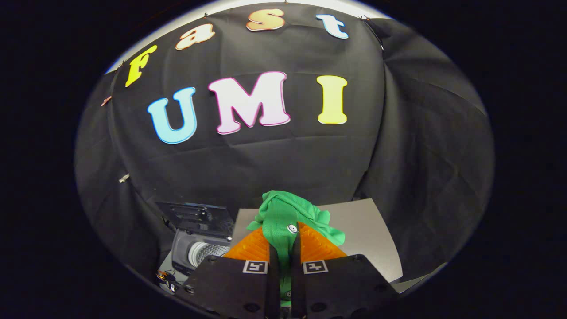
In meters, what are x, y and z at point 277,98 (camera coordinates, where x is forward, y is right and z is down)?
(0.614, -0.044, -0.360)

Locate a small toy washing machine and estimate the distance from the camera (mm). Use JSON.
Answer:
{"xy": [199, 248], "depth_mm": 510}

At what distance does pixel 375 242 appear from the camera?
0.242 meters

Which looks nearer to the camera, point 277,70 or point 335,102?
point 277,70

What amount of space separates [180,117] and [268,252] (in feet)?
2.608

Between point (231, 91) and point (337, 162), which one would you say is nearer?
point (231, 91)

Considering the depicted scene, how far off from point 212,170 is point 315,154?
0.604 metres

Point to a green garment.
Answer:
(283, 213)

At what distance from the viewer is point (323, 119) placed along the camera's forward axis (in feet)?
2.295

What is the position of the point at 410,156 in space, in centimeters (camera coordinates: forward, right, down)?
(58.3, 67.7, -5.9)

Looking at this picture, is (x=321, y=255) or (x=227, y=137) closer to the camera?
(x=321, y=255)

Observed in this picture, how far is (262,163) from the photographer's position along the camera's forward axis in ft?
2.601

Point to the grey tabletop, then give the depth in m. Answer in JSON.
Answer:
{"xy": [367, 230], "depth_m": 0.278}

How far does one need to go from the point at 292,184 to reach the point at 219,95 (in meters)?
0.721

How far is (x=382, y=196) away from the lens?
2.685 feet

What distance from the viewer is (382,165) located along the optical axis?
776 millimetres

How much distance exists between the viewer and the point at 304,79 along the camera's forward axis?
1.869 ft

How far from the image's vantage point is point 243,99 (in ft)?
1.926

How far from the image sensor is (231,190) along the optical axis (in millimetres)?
860

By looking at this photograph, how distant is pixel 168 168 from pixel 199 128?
385 mm
